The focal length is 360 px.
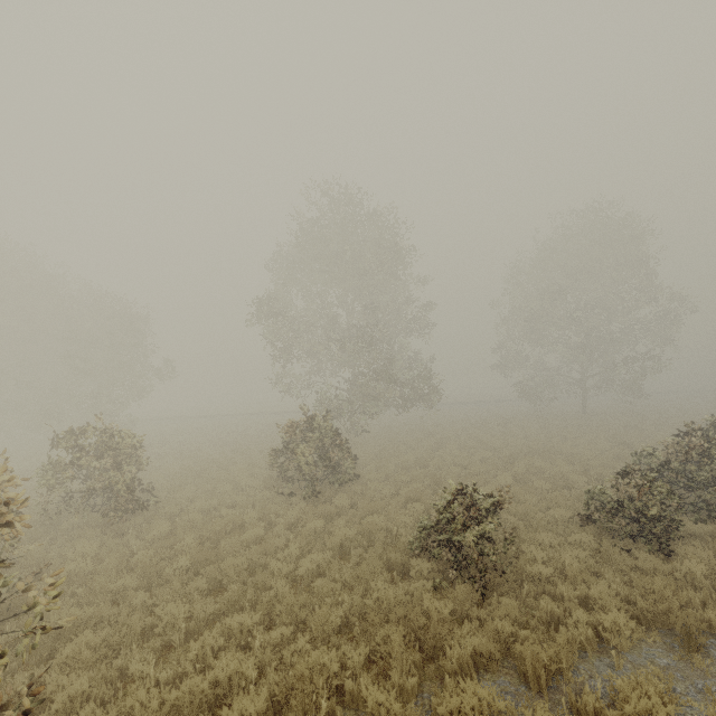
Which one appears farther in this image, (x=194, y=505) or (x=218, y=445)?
(x=218, y=445)

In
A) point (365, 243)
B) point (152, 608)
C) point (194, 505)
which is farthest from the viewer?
point (365, 243)

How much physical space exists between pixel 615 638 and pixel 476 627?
2.22 meters

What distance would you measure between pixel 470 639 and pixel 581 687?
1.57 m

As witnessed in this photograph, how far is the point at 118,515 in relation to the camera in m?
11.6

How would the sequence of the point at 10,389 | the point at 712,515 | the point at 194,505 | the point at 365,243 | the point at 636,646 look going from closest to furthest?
the point at 636,646
the point at 712,515
the point at 194,505
the point at 365,243
the point at 10,389

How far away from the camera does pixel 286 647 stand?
231 inches

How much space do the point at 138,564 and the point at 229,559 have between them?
250 centimetres

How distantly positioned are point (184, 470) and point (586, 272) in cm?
3196

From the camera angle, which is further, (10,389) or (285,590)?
(10,389)

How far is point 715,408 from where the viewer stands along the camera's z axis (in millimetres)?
34656

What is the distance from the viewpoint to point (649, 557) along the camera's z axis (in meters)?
7.66

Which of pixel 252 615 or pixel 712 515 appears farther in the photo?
pixel 712 515

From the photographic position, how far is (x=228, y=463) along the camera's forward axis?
1938 centimetres

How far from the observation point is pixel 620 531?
32.8 ft

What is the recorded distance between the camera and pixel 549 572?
763 centimetres

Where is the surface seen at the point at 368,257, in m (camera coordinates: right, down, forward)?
(0.68, -6.37, 22.77)

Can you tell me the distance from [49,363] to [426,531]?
33946mm

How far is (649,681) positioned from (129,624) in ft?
28.0

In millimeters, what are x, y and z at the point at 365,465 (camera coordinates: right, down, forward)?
(371, 5513, 18281)

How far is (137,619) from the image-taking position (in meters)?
6.47

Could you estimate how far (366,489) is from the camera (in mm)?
14234
